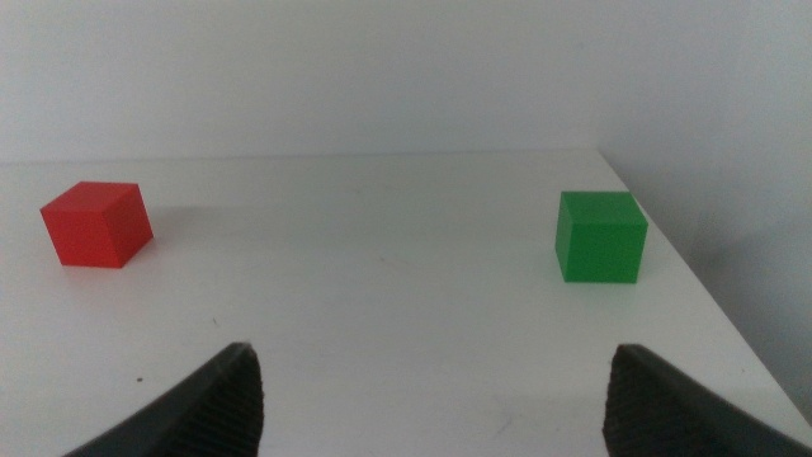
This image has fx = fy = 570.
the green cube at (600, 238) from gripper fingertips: 312 millimeters
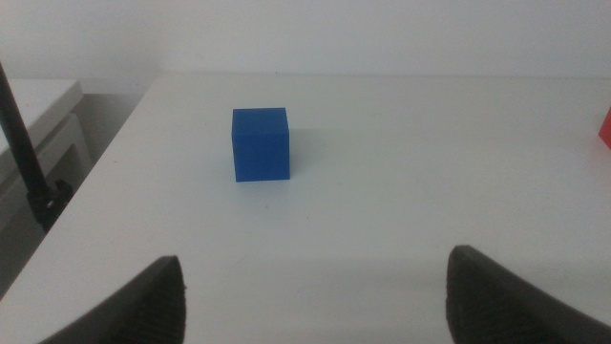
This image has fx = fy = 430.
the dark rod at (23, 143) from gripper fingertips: 426 millimeters
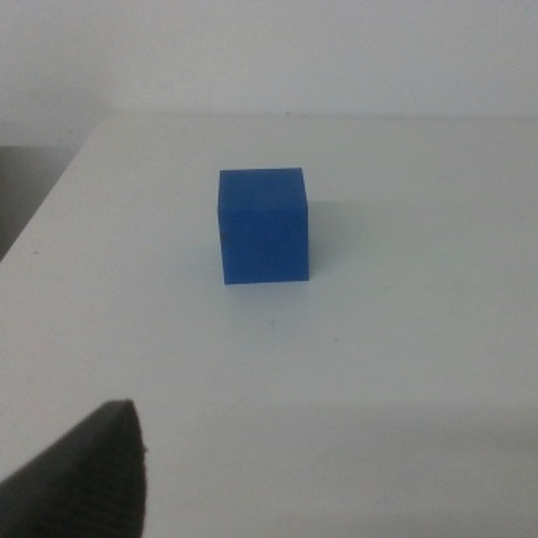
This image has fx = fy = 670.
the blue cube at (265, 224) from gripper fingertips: 270 millimeters
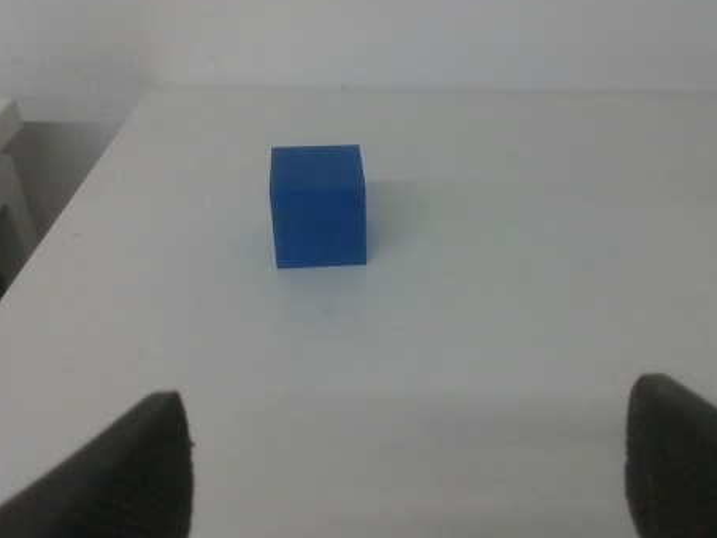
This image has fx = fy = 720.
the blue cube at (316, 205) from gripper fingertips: 269 millimeters
